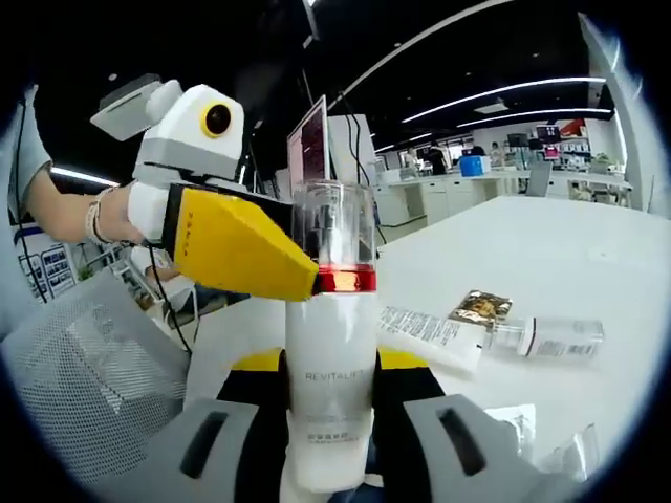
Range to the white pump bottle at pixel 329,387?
The camera is separated from the white pump bottle at pixel 329,387 by 75mm.
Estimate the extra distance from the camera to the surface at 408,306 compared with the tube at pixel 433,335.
The offset in depth of the surface at 408,306 relative to the tube at pixel 433,335 is 88mm.
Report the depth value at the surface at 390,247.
The estimated depth of the surface at 390,247 from the camera is 494mm.
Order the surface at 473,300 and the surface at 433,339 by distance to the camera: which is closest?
Of the surface at 433,339 and the surface at 473,300, the one nearer the lens is the surface at 433,339.
